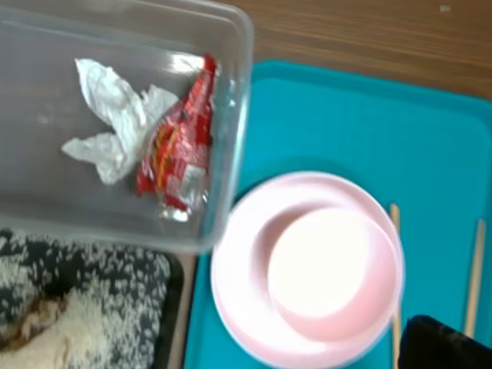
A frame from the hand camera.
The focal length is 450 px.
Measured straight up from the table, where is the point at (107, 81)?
16mm
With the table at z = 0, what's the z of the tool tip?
327mm
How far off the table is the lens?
422mm
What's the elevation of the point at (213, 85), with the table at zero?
49mm
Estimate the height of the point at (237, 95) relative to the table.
101mm
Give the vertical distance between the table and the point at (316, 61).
0mm
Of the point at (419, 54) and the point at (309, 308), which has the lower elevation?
the point at (419, 54)
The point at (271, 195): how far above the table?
19mm
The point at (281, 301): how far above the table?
36mm
